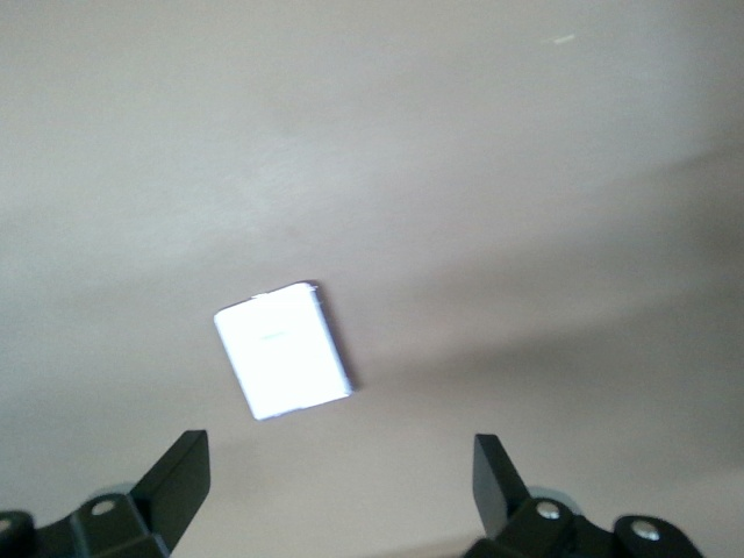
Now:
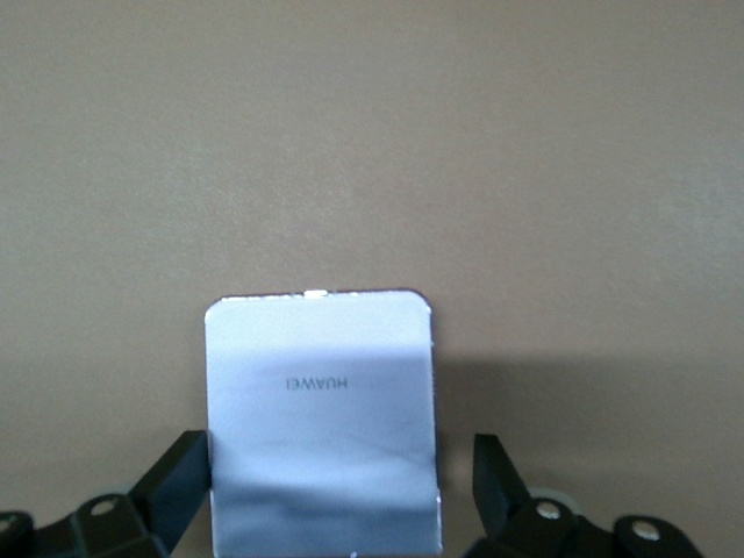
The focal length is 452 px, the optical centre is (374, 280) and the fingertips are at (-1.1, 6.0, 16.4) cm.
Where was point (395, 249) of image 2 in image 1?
[295, 259]
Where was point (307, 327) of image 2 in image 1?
[259, 315]
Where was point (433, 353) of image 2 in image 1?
[322, 307]
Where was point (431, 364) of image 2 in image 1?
[323, 313]
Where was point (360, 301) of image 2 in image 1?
[280, 295]
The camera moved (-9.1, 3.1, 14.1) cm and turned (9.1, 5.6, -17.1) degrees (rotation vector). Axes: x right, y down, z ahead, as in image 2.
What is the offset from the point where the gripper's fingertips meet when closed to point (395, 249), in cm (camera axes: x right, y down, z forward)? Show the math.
Match in image 1: (295, 259)
Lens distortion: small
Without the rotation = (295, 259) rotated by (-9.1, -5.6, 17.1) degrees = (248, 301)
Shift in x = 248 - 395 = -147 px
Pixels from centre = 248 - 374 = -126 px
Depth = (focal length * move right - pixels from centre * move ahead) / shift = (452 * (-9.1) - (-126) * 14.1) / (-147) = (-4113.2 - (-1776.6)) / (-147) = -2336.6 / (-147) = 15.9 cm
Right of the camera = (x - centre x) * depth / focal length = (395 - 374) * 15.9 / 452 = 0.7 cm
Down from the camera = (y - centre y) * depth / focal length = (249 - 280) * 15.9 / 452 = -1.1 cm
Offset = (right, down, depth) - fingertips = (0.7, -1.1, 15.9) - (-1.1, 6.0, 16.4) = (1.8, -7.1, -0.5) cm
Would closing now pinch that exact spot? no
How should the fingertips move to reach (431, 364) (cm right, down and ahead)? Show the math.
Match in image 1: (323, 313)
Lens distortion: small
Without the rotation = (323, 313) rotated by (-9.1, -5.6, 17.1) degrees = (258, 363)
Shift in x = 258 - 431 = -173 px
Pixels from centre = 258 - 374 = -116 px
Depth = (focal length * move right - pixels from centre * move ahead) / shift = (452 * (-9.1) - (-116) * 14.1) / (-173) = (-4113.2 - (-1635.6)) / (-173) = -2477.6 / (-173) = 14.3 cm
Right of the camera = (x - centre x) * depth / focal length = (431 - 374) * 14.3 / 452 = 1.8 cm
Down from the camera = (y - centre y) * depth / focal length = (364 - 280) * 14.3 / 452 = 2.7 cm
Offset = (right, down, depth) - fingertips = (1.8, 2.7, 14.3) - (-1.1, 6.0, 16.4) = (2.9, -3.3, -2.1) cm
Would closing now pinch that exact spot? no
